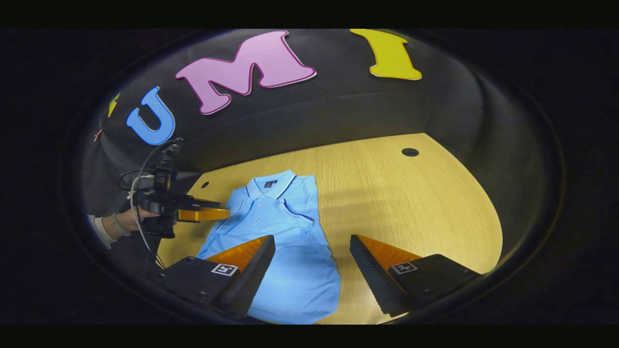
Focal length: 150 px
Query: distance camera the spot at (362, 85)
a) 20.8 cm b) 13.6 cm c) 31.9 cm
Result: c)
Query: Tell me the distance between the spot at (383, 165) and the spot at (420, 208).
a) 3.0 cm b) 19.5 cm c) 5.6 cm d) 10.4 cm
Result: b)
Query: Any idea how far the spot at (273, 210) is from the spot at (323, 119)?
a) 73.2 cm b) 36.9 cm
Result: b)
Query: Let me know the depth of the spot at (273, 210).
a) 150.0 cm b) 75.5 cm c) 298.0 cm d) 38.0 cm
Result: d)
